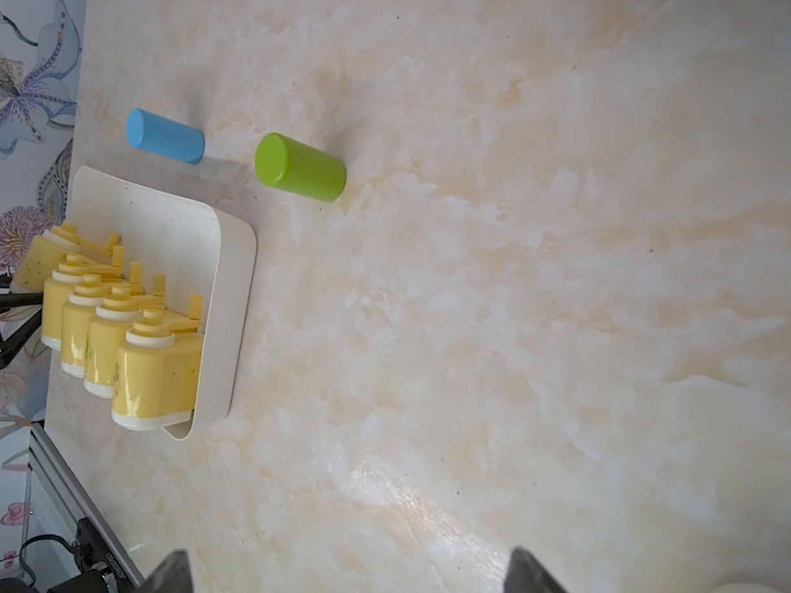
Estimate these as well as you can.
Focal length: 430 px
### Tapping the small blue cylinder at [157, 135] on its left side as the camera sees it: will that move the small blue cylinder at [157, 135] away from the green cylinder at [299, 169]?
No

### Which object has less sideways clearance from the picture's right border, the small blue cylinder at [157, 135] or the green cylinder at [299, 169]?
The green cylinder

